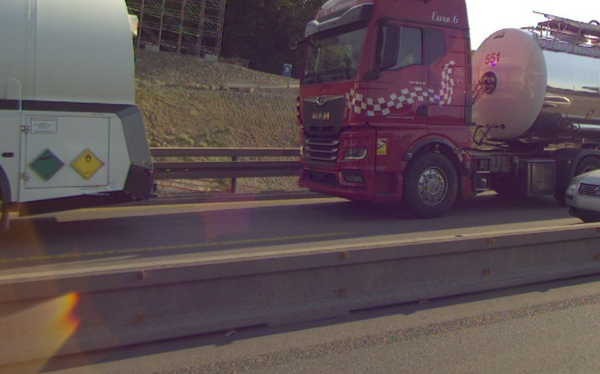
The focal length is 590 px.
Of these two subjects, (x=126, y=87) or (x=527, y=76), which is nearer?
(x=126, y=87)

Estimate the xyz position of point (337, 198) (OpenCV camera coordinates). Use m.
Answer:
(0.71, 0.21, 11.14)

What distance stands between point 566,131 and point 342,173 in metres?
5.26

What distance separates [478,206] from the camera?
34.0 feet

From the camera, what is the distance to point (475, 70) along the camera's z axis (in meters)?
11.7

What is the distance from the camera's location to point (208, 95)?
69.3m

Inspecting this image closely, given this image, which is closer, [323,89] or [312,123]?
[323,89]

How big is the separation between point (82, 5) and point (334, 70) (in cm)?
362

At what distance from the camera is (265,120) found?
6887 centimetres

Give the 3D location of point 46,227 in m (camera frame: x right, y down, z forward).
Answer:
(-3.05, 0.45, 7.77)

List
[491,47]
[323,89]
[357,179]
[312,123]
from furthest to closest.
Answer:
[491,47]
[312,123]
[323,89]
[357,179]

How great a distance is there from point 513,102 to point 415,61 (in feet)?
9.34

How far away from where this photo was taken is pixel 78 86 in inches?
300

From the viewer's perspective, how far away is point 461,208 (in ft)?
32.8

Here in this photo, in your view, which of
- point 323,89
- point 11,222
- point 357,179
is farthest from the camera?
point 323,89

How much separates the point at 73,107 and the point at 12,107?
2.04 feet

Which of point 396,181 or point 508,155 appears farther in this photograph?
point 508,155

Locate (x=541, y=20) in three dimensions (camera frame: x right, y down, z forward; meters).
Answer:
(4.82, -3.20, 11.15)

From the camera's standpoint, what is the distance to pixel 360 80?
351 inches

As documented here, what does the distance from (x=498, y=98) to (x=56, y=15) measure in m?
7.75

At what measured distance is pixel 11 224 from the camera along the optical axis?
7531mm

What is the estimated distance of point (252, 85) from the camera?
7372 cm

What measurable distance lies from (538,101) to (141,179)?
7.29 meters
